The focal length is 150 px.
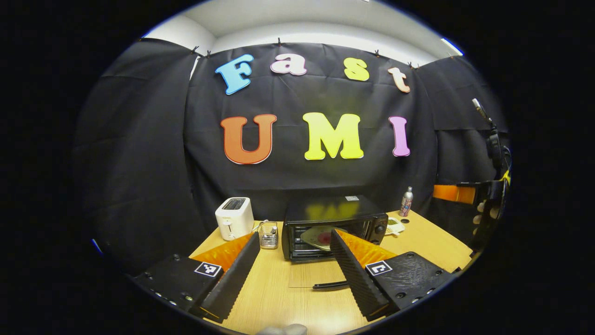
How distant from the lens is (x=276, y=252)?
464 mm

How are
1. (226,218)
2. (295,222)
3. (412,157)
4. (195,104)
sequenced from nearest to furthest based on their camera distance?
(295,222), (226,218), (195,104), (412,157)

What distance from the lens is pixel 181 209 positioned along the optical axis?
0.595 meters

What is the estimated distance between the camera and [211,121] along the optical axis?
0.685 meters

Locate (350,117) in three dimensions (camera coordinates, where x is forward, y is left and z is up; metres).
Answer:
(0.743, -0.302, 0.334)

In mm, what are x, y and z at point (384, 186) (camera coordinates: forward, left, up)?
(783, -537, -111)

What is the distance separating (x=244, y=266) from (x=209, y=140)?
793 millimetres

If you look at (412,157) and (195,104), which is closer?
(195,104)

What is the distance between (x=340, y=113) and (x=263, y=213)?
29.98 inches

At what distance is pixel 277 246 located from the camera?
492 millimetres

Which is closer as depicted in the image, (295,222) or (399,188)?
(295,222)

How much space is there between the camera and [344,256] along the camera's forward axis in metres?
0.098

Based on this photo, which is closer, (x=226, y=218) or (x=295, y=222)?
(x=295, y=222)

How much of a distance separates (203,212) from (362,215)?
0.852 meters

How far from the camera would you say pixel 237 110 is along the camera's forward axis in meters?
0.704

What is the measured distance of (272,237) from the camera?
51.2 centimetres

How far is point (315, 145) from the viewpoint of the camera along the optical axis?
0.754 metres

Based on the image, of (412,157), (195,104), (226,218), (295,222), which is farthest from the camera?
(412,157)

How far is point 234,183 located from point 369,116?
881 mm

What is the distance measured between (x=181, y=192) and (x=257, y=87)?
0.770 metres

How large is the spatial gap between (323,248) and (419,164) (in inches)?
35.58

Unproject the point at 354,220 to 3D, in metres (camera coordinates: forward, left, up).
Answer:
(0.374, -0.166, -0.159)

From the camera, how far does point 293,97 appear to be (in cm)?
71.6
